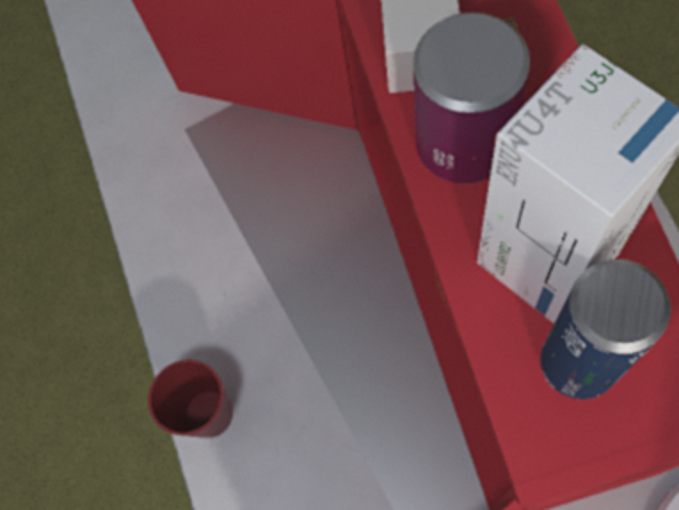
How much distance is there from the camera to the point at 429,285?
0.830 m

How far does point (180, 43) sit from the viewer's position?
0.858 metres

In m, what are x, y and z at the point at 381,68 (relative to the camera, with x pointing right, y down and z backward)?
(0.033, -0.148, -0.663)

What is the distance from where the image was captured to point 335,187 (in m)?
0.897

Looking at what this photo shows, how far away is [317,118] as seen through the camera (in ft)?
3.011

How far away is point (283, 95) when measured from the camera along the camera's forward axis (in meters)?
0.892

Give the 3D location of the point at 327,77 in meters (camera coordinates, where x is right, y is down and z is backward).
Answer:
(-0.011, -0.177, -0.832)

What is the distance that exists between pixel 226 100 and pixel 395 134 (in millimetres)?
357

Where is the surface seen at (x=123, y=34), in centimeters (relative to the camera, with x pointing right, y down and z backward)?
(-25.7, -26.2, -100.1)

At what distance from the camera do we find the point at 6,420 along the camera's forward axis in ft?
5.548

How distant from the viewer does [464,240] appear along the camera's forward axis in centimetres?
60.3

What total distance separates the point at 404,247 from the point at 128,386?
1.018 m

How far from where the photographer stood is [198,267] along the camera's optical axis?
0.882 metres

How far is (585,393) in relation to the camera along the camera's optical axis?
1.739 ft
